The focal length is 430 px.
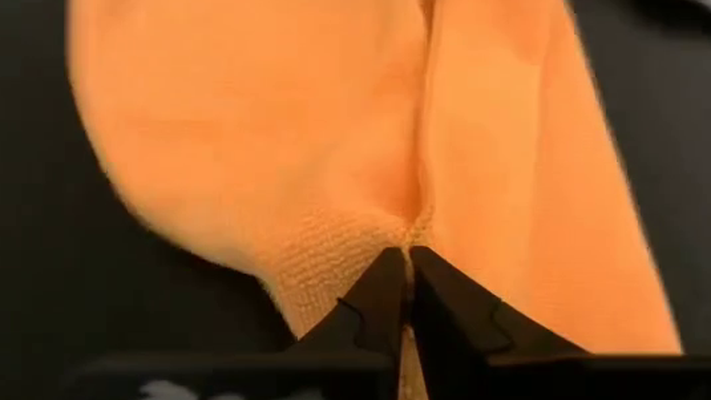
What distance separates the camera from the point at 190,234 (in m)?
0.14

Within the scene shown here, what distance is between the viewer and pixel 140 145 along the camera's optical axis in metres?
0.14

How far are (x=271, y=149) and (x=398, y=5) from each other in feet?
0.26

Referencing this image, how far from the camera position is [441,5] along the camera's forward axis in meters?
0.17

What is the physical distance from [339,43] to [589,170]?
4.31 inches

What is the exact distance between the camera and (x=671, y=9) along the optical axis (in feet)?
0.80

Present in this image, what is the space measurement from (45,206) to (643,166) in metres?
0.24

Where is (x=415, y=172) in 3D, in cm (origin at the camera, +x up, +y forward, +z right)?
(0.9, 14.2, 2.0)

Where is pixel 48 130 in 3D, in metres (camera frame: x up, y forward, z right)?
(0.025, 0.159, -0.113)

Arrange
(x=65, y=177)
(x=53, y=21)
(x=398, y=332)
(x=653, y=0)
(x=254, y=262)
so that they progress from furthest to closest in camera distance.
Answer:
(x=653, y=0)
(x=53, y=21)
(x=65, y=177)
(x=254, y=262)
(x=398, y=332)

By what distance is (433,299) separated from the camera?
0.08 m

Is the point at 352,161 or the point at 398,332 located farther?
the point at 352,161

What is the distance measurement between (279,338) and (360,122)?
0.08 meters

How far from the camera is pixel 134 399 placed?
37mm

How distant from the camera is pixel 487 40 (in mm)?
168

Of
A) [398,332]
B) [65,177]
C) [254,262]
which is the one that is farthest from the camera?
[65,177]

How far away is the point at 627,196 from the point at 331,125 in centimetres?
11.9

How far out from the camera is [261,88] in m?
0.16

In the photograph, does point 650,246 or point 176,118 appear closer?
point 176,118

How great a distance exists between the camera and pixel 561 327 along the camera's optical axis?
14.2 cm

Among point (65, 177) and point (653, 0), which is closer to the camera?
point (65, 177)

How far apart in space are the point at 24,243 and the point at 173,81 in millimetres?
72

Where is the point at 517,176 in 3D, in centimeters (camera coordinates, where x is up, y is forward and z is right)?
(0.9, 15.2, 5.8)
